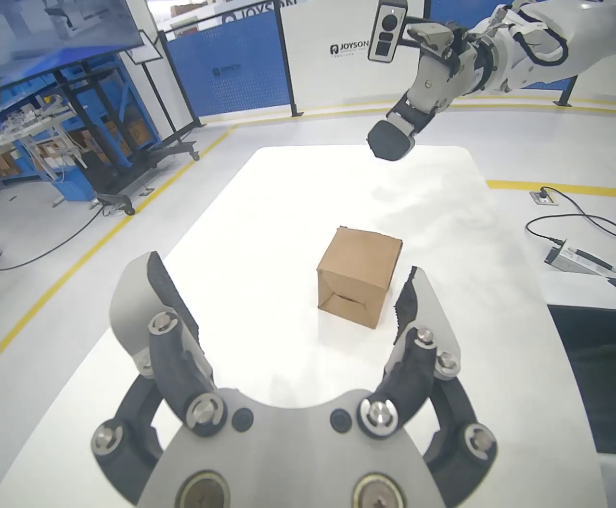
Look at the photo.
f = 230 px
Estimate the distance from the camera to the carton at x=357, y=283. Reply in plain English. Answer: From where the picture was taken, the carton at x=357, y=283 is about 0.245 m away.
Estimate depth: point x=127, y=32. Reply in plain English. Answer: The distance from the camera to point x=127, y=32 comes out to 1.759 m.
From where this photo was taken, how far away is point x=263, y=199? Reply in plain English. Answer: The distance between the lens and point x=263, y=199 is 0.531 m.
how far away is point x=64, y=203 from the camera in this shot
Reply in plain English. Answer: The camera sees point x=64, y=203 at a depth of 2.355 m.
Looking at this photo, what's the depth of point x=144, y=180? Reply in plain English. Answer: The distance from the camera to point x=144, y=180 is 2.341 m.
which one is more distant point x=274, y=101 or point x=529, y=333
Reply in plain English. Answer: In this photo, of point x=274, y=101 and point x=529, y=333, the more distant one is point x=274, y=101.
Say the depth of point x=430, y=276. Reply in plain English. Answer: The photo places point x=430, y=276 at a depth of 0.328 m.
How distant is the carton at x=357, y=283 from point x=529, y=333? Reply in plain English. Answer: Point x=529, y=333 and the carton at x=357, y=283 are 0.220 m apart.
